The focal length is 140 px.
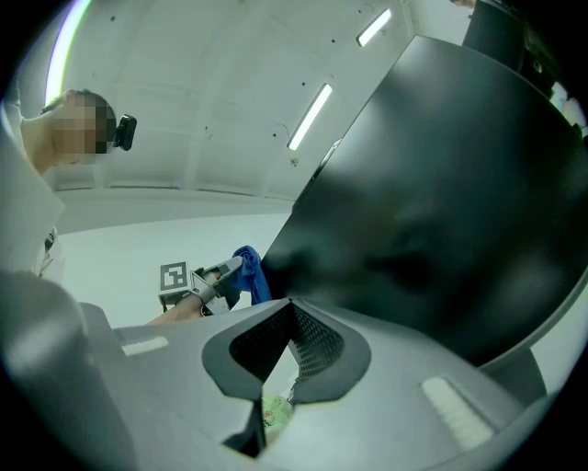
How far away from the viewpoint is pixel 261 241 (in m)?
1.870

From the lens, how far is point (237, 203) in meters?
2.614

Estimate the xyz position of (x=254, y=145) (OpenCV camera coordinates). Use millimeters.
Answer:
(-694, -1548, 2276)

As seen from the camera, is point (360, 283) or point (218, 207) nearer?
point (360, 283)

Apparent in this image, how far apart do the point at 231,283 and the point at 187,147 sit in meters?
2.398

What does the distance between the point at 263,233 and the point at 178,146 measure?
1.863 meters

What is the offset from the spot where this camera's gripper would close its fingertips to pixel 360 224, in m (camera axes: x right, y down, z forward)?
(0.084, -0.059, 0.042)

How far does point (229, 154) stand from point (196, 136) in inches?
26.51

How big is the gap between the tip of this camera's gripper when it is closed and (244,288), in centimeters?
24.1

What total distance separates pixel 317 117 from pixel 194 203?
281.5cm

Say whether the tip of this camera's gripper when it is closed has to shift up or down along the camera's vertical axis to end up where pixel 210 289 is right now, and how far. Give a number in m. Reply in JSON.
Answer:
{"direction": "down", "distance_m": 0.057}

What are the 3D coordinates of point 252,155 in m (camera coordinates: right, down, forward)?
(-0.773, -1.413, 2.407)

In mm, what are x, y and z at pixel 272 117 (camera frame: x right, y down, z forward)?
(-353, -1950, 2001)

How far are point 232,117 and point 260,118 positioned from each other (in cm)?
46.6

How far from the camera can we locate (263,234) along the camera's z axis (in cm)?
201.0

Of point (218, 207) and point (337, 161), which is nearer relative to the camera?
point (337, 161)

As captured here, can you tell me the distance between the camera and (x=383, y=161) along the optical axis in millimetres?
123

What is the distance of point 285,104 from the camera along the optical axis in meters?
1.901

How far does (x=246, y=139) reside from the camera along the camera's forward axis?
2097 millimetres

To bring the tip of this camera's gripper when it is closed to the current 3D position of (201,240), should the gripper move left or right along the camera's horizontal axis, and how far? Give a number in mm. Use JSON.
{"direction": "left", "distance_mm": 1007}

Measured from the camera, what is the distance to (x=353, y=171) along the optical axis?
0.491 ft

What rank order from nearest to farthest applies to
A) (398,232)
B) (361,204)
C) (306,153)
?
(398,232) → (361,204) → (306,153)

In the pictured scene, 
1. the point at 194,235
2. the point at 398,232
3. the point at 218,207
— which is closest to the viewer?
the point at 398,232

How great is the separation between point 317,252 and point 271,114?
8.824 feet

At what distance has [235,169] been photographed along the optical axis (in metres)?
2.441

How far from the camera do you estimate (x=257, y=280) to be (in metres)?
0.295

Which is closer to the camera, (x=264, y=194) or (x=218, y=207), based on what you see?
(x=218, y=207)
